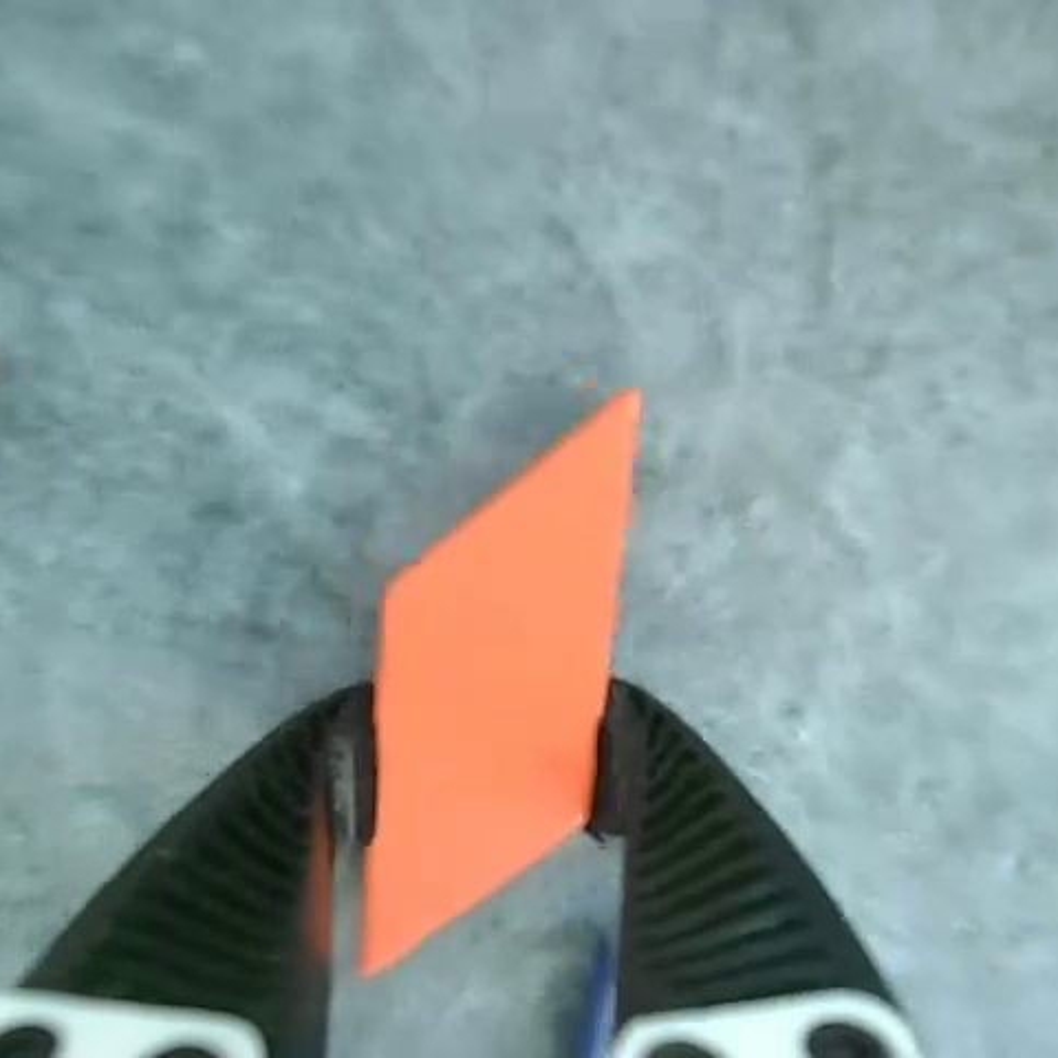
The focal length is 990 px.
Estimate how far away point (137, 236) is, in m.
0.10
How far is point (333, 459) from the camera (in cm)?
11.2
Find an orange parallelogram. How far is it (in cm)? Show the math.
Location: (499, 622)
Edges: (377, 666), (605, 695)
Size in pixels = √((605 - 377)² + (695 - 666)²) = 230 px
Actual size ≈ 2.5 cm
Depth = focal length · actual size / size in pixels = 990 · 2.5 / 230 = 10.8 cm
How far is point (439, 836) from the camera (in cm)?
11.2
